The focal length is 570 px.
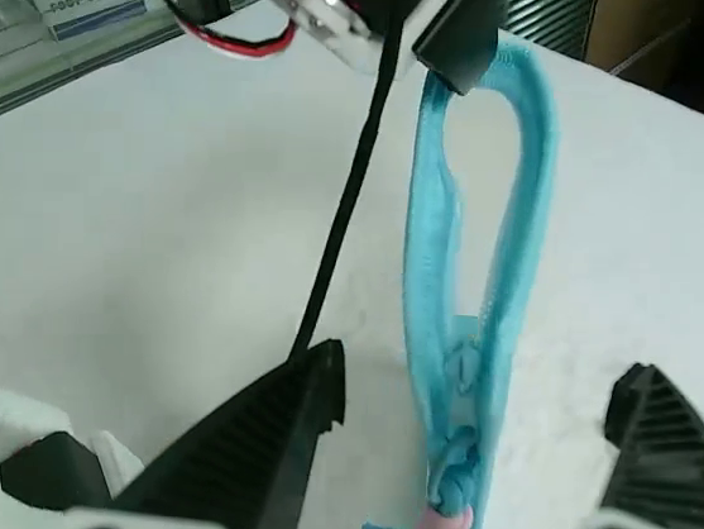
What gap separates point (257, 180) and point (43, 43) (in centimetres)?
40.4

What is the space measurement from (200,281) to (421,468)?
198 millimetres

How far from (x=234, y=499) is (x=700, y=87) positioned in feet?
5.883

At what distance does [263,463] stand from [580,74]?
492mm

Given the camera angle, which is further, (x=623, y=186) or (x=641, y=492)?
(x=623, y=186)

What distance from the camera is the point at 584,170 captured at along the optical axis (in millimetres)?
417

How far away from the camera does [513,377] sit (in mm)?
320

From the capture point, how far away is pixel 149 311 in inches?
15.32

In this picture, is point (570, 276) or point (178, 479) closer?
point (178, 479)

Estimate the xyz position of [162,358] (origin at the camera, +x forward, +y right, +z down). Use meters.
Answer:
(0.365, -0.119, 0.059)

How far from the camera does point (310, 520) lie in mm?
290

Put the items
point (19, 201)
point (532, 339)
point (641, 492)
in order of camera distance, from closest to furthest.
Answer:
point (641, 492) → point (532, 339) → point (19, 201)

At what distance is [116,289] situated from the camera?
0.406 metres

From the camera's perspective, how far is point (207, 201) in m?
0.448

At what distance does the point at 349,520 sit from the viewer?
287 mm

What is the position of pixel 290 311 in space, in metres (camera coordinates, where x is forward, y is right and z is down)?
(0.371, -0.040, 0.031)

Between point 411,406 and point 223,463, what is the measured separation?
238 millimetres

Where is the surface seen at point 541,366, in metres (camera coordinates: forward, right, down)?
(0.321, 0.109, 0.058)

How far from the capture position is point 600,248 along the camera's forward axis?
0.369m

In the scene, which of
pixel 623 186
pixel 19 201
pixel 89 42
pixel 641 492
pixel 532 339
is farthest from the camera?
pixel 89 42

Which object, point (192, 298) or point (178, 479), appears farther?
point (192, 298)

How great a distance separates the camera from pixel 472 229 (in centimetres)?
39.3

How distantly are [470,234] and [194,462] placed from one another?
32.2 cm
